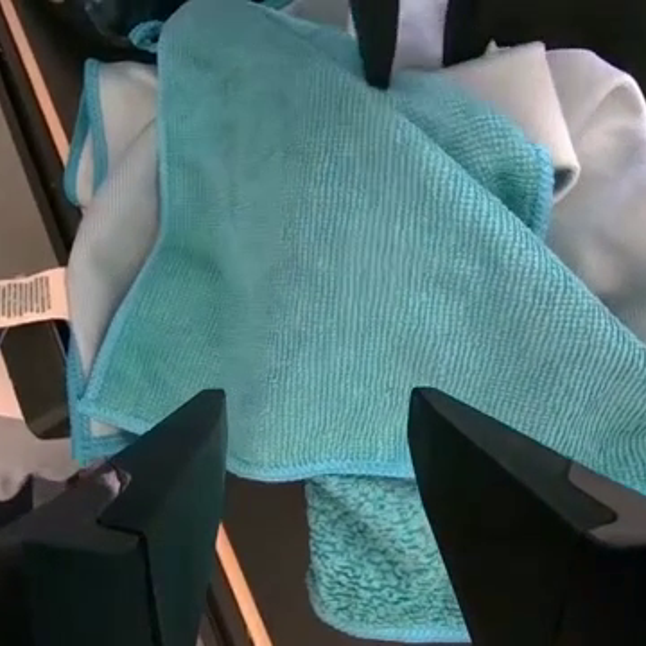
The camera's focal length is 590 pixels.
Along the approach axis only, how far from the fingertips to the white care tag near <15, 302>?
around 10 cm
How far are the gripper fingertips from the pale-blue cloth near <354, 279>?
around 8 cm
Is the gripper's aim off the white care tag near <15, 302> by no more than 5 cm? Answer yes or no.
no
